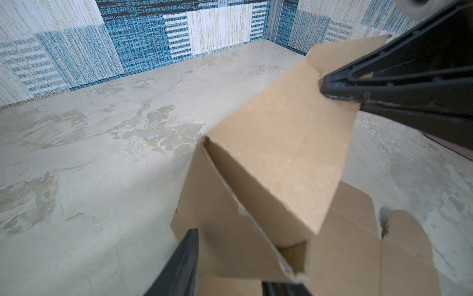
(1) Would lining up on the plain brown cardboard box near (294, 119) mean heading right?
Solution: yep
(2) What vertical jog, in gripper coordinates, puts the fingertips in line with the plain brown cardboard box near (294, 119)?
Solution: 0.060 m up
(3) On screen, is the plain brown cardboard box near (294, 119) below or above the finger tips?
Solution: above
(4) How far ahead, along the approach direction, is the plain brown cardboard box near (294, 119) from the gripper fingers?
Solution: ~0.018 m
